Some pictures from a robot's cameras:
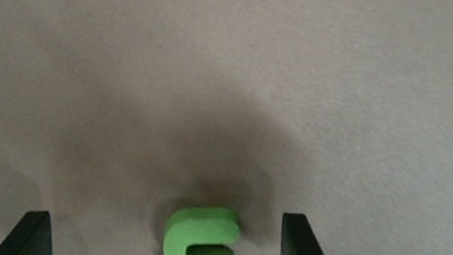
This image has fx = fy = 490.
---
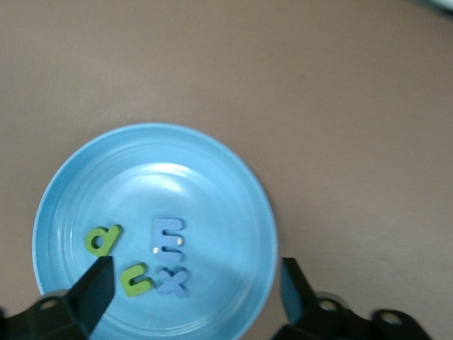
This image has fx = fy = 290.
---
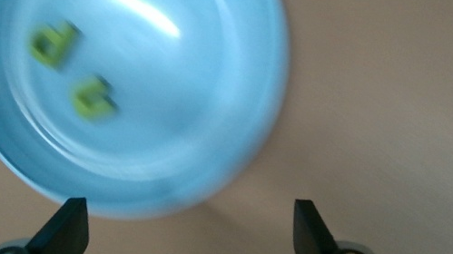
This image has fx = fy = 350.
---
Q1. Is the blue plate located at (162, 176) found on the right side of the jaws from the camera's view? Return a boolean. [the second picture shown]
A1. False

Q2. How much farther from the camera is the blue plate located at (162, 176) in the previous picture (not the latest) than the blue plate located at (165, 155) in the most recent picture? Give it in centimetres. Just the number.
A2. 3.3

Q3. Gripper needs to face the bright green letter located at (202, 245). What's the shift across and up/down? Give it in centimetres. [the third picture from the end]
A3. right 1.3 and up 0.2

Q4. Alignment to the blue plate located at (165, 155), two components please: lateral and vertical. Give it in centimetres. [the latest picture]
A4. left 2.0 and up 1.3

